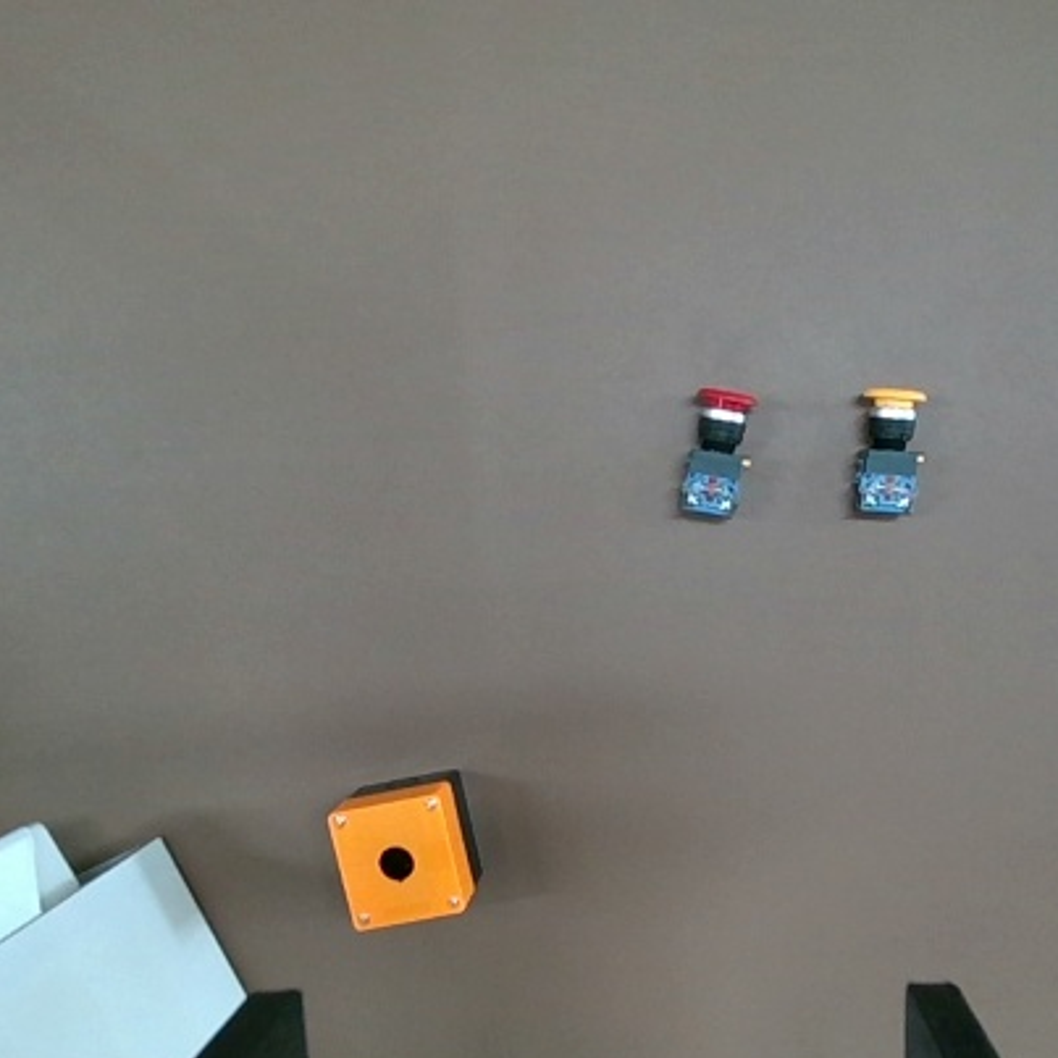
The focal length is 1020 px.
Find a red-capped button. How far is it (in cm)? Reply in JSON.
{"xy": [710, 395], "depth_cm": 63.0}
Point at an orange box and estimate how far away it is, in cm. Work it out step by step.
Pixel: (400, 833)
Edge pixels: (390, 783), (422, 919)
Span in the image = sqrt((422 - 390)**2 + (919 - 783)**2) = 140 px
Actual span ~ 8.7 cm
Depth = focal length * actual span / span in the image = 1020 * 8.7 / 140 = 63.4 cm
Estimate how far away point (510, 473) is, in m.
0.66
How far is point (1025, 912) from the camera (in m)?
0.70
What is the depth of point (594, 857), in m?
0.69
